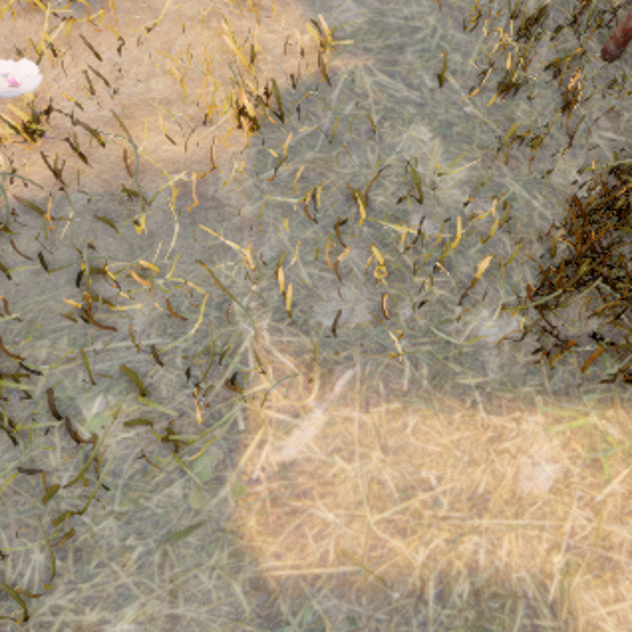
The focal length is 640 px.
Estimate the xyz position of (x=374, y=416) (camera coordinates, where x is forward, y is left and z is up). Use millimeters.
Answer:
(3736, -359, -555)

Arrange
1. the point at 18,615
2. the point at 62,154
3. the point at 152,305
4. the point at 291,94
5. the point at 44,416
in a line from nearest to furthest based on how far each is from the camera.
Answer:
the point at 18,615 → the point at 44,416 → the point at 152,305 → the point at 62,154 → the point at 291,94

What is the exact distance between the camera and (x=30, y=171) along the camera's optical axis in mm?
4421

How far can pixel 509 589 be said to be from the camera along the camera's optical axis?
3.43 metres

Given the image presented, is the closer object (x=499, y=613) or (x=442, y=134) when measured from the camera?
(x=499, y=613)

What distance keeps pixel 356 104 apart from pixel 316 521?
287 cm

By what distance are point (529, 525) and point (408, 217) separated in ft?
6.70

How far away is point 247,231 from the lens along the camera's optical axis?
422 cm

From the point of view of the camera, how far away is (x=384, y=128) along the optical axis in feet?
15.0

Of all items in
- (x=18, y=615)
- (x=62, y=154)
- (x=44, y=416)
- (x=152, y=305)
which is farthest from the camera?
(x=62, y=154)

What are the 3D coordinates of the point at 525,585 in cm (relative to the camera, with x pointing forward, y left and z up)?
(344, -113, -142)

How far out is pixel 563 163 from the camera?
178 inches

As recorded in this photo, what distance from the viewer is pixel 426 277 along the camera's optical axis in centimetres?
409

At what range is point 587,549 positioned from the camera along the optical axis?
3528mm

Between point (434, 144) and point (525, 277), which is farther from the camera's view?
point (434, 144)

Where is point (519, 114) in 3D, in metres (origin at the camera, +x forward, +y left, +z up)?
(4.72, -1.62, 1.61)

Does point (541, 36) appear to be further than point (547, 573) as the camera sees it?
Yes

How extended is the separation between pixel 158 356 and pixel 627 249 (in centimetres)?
318

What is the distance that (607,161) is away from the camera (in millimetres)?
4584

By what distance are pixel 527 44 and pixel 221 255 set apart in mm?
3271

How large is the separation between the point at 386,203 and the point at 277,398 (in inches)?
58.7

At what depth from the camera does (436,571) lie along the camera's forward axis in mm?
3443

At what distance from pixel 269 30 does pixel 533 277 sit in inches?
112
